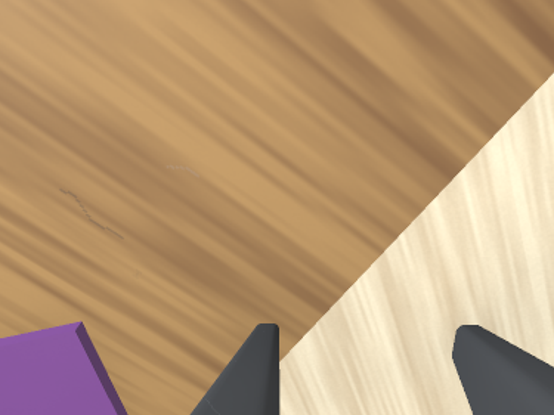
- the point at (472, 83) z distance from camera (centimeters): 11.1
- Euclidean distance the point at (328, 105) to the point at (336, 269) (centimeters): 4.2
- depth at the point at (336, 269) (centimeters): 12.8
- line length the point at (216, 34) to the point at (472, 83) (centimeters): 5.7
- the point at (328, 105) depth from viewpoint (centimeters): 11.4
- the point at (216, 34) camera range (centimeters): 11.0
